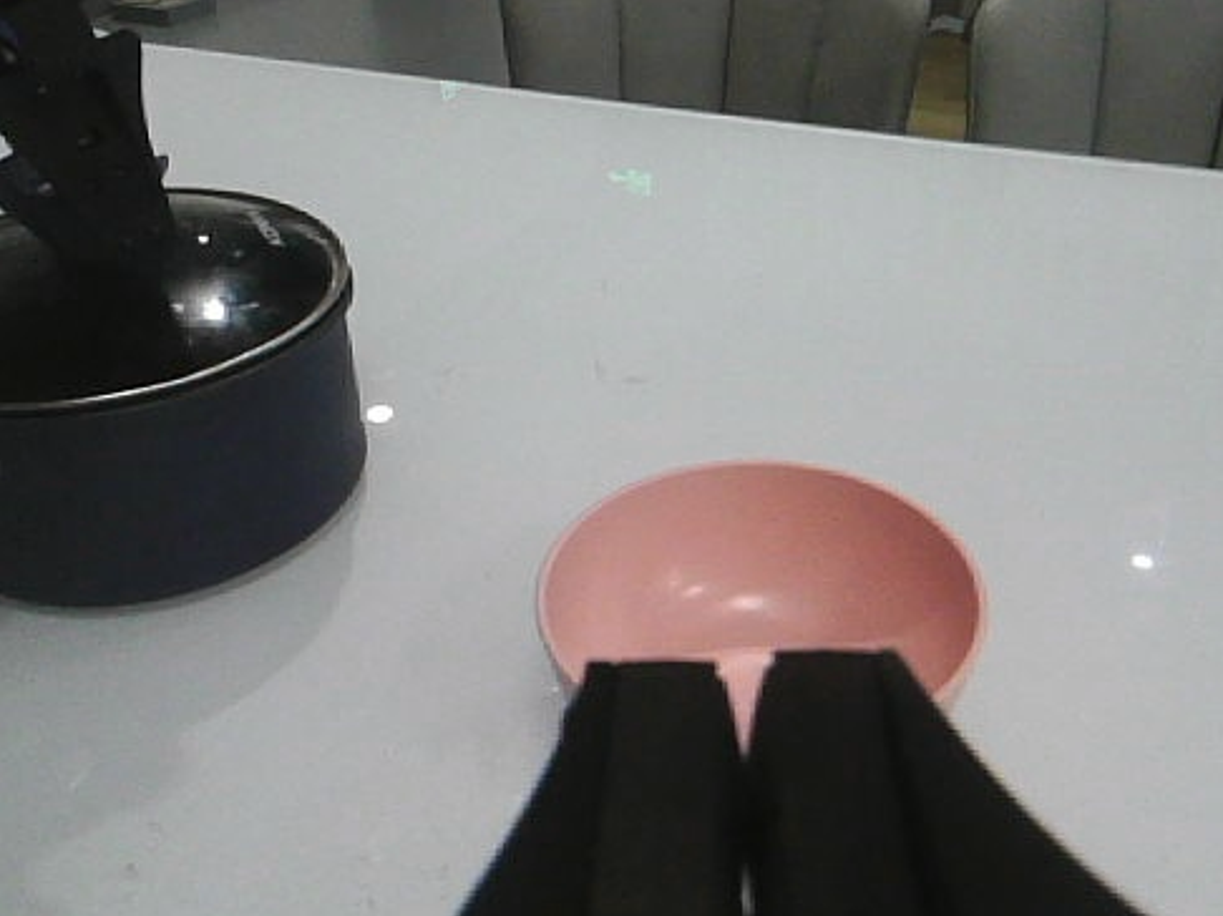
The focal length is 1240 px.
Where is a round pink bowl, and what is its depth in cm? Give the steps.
Location: (731, 564)
Opposite edges: (541, 632), (968, 558)
Size in the image = sqrt((968 - 541)**2 + (632 - 558)**2) = 433 px
True size ~ 13.6 cm
Distance = focal length * true size / size in the image = 1240 * 13.6 / 433 = 38.9 cm
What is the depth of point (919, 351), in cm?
61.9
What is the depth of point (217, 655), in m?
0.427
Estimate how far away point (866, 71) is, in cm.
126.2
